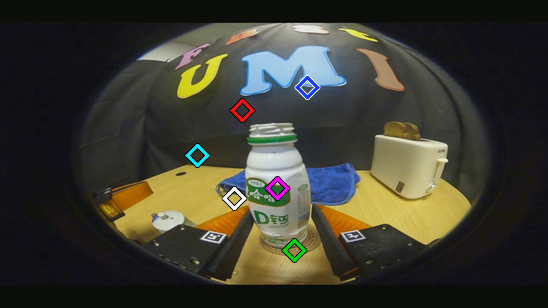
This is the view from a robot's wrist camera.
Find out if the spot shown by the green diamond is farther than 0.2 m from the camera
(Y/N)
N

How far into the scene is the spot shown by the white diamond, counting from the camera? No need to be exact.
0.31 m

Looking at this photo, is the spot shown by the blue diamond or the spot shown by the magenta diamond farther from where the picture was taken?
The spot shown by the blue diamond

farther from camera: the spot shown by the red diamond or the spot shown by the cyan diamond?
The spot shown by the cyan diamond

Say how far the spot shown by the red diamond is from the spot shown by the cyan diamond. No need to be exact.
0.41 m

